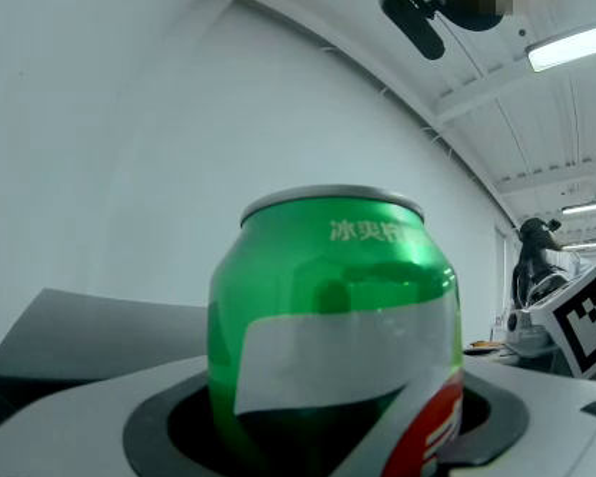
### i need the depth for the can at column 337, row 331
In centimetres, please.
6.7 centimetres

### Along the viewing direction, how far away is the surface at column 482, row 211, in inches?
86.8 inches

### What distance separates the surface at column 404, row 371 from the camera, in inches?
2.5 inches

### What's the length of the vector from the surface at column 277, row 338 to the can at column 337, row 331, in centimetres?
2.1 centimetres

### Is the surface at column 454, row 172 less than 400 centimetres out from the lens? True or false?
True

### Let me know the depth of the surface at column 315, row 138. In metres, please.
1.139 metres

